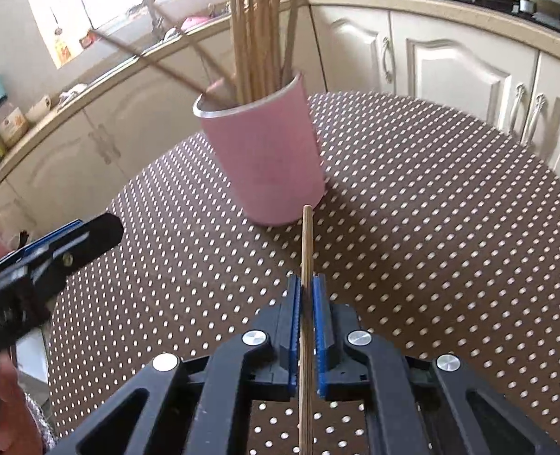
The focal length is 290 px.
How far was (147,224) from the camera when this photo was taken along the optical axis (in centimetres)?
30.2

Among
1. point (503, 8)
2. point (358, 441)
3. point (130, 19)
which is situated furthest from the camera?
point (130, 19)

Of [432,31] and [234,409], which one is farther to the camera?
[432,31]

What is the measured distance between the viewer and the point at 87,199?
0.926 metres

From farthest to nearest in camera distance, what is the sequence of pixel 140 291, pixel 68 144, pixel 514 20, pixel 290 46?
pixel 68 144 → pixel 514 20 → pixel 140 291 → pixel 290 46

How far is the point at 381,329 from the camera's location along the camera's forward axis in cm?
16.8

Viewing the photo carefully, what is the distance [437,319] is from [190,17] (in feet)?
5.069

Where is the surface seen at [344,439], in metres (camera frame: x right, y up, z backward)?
(0.034, -0.126, -0.131)

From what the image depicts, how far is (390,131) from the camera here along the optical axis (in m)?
0.288

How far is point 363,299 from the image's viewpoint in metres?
0.185

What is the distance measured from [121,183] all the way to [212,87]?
3.040 ft

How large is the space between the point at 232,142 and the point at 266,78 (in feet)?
0.214

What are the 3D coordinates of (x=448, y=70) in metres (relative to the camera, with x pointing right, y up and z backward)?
(0.388, 0.366, -0.511)

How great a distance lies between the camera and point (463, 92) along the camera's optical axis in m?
0.510

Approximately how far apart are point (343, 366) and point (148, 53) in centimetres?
98.3

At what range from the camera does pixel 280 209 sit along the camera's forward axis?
0.771 ft

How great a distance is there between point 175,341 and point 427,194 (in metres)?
0.241

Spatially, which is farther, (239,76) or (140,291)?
(140,291)

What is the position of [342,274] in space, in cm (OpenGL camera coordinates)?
(4.5, -3.4, -20.2)

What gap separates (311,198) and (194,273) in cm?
12.0

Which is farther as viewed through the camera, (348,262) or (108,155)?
(108,155)

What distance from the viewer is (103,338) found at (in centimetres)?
22.2

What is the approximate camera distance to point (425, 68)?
57.3 cm
